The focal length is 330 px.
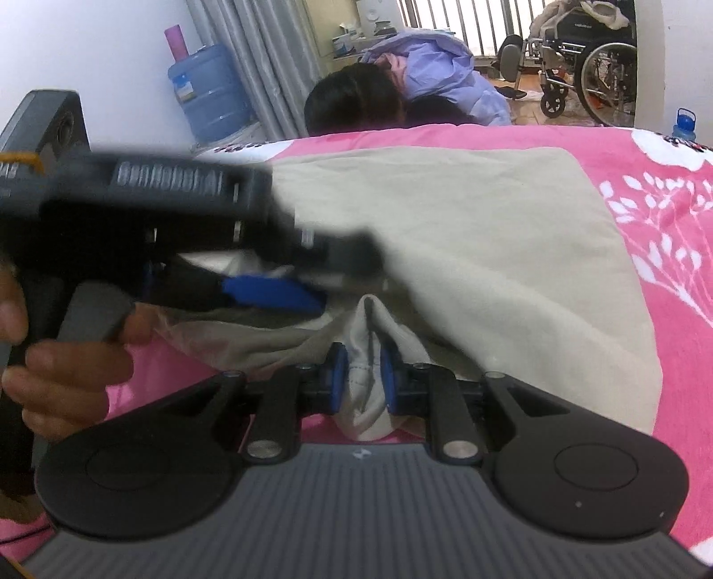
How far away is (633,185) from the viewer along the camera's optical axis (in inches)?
8.49

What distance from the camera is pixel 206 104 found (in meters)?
1.080

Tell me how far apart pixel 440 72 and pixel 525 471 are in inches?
28.67

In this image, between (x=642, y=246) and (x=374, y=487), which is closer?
(x=374, y=487)

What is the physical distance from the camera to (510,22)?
1776mm

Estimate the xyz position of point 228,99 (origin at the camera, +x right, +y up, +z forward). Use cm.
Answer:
(-54.1, 73.6, 109.9)

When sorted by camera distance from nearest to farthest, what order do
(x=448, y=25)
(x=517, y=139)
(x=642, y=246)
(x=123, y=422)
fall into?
(x=123, y=422) < (x=642, y=246) < (x=517, y=139) < (x=448, y=25)

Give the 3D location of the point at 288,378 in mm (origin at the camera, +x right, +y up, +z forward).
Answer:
(-20, -26, 85)

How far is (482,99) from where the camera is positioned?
638 millimetres

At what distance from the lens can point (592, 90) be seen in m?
1.149

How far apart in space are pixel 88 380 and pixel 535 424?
165 millimetres

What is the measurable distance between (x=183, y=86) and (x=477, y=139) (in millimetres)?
1264

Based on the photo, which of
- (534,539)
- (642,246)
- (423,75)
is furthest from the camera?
(423,75)

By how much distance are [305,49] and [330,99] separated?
2.469ft

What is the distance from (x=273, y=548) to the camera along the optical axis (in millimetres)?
35

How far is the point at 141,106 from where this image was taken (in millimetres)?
928

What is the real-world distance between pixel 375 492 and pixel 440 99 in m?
0.716

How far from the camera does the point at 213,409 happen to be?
67 mm

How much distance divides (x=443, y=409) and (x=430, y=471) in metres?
0.020

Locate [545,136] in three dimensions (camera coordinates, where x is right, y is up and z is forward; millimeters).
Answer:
(199, 159, 295)

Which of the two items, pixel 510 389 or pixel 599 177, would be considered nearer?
pixel 510 389

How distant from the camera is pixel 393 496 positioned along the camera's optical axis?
46 millimetres

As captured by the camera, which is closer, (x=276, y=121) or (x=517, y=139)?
(x=517, y=139)
